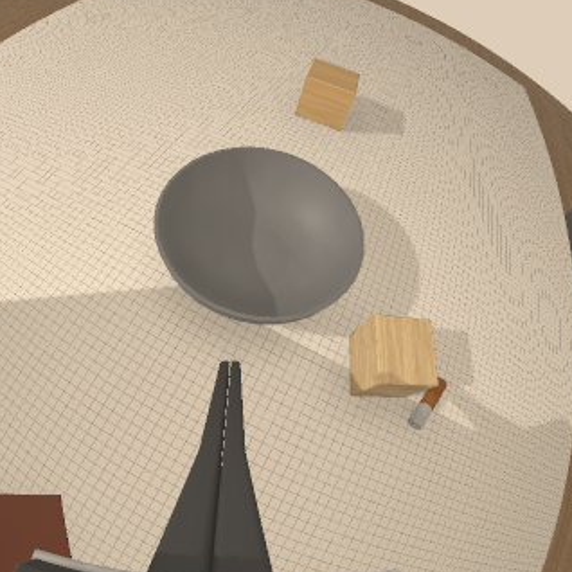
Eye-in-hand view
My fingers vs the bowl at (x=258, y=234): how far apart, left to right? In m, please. 0.014 m to the right
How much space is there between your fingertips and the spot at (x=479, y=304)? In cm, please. 31.9 cm
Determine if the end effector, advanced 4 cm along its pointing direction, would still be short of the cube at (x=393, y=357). Yes
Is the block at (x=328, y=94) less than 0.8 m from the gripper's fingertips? Yes
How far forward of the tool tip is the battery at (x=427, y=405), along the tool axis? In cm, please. 7.1 cm
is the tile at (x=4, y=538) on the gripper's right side No
